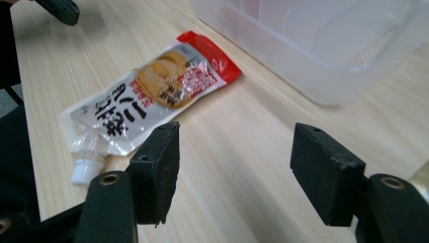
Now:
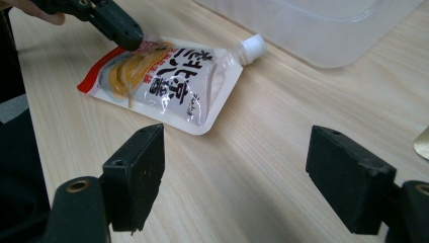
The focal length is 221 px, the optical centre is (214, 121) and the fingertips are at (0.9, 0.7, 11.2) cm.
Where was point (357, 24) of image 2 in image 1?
[355, 73]
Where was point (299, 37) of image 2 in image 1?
[301, 74]
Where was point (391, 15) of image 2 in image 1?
[388, 60]
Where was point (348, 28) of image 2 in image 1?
[347, 76]
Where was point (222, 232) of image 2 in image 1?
out of view
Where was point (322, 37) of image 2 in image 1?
[322, 79]
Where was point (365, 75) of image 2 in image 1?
[360, 115]
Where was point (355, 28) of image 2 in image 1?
[354, 76]
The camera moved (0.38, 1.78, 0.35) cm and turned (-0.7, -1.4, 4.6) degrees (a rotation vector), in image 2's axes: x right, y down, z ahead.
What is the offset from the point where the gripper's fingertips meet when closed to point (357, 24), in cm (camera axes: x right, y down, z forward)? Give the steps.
Match in image 1: (355, 73)
Lens distortion: small
With the camera's turn undone = (355, 73) rotated by (0.7, 1.4, -4.6) degrees = (359, 58)
Parallax in y = 58 - 24 = 34 px
Pixels from centre = 58 - 121 = -63 px
Depth = (focal length * move down - pixels from centre * move ahead) / parallax = (221 * 1.78 - (-63) * 0.35) / 34 = (393.38 - (-22.05)) / 34 = 415.43 / 34 = 12.2 cm
Right of the camera = (x - centre x) * depth / focal length = (357 - 214) * 12.2 / 221 = 7.9 cm
Down from the camera = (y - centre y) * depth / focal length = (24 - 121) * 12.2 / 221 = -5.4 cm
Offset = (right, down, depth) - fingertips = (7.9, -5.4, 12.2) - (0.9, 0.7, 11.2) = (7.0, -6.1, 1.0) cm
If I closed now, would that point be between the fingertips? no
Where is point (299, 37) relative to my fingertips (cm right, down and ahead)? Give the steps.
Match in image 1: (301, 74)
Lens distortion: small
With the camera's turn undone = (301, 74) rotated by (0.7, 1.4, -4.6) degrees = (303, 64)
Parallax in y = 64 - 37 = 27 px
Pixels from centre = 64 - 121 = -57 px
Depth = (focal length * move down - pixels from centre * move ahead) / parallax = (221 * 1.78 - (-57) * 0.35) / 27 = (393.38 - (-19.95)) / 27 = 413.33 / 27 = 15.3 cm
Right of the camera = (x - centre x) * depth / focal length = (299 - 214) * 15.3 / 221 = 5.9 cm
Down from the camera = (y - centre y) * depth / focal length = (37 - 121) * 15.3 / 221 = -5.8 cm
Offset = (right, down, depth) - fingertips = (5.9, -5.8, 15.3) - (0.9, 0.7, 11.2) = (5.0, -6.5, 4.1) cm
If I closed now, would that point be between the fingertips? no
